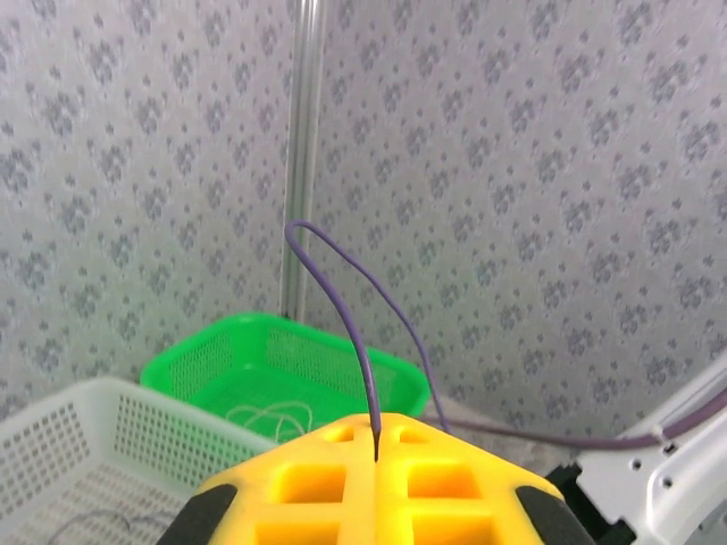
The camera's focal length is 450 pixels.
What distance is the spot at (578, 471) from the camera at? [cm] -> 29.9
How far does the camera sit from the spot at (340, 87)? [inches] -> 32.8
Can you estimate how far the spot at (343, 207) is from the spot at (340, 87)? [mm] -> 225
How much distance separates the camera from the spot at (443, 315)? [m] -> 0.841
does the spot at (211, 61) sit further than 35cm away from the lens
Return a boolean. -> true
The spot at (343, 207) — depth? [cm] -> 90.4
